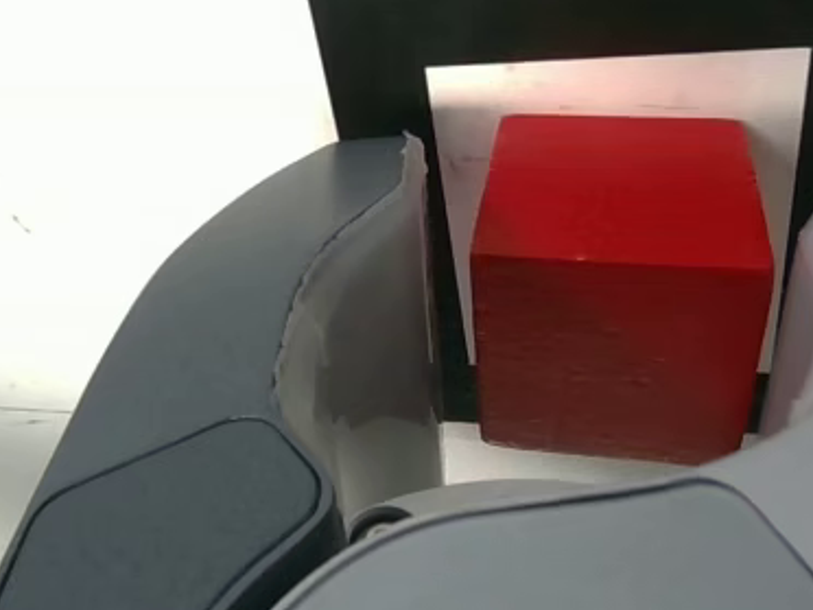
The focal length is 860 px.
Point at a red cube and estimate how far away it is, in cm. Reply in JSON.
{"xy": [621, 265], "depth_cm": 11.4}
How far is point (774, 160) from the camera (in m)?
0.143
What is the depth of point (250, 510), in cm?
6.8
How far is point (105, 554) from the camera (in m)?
0.066
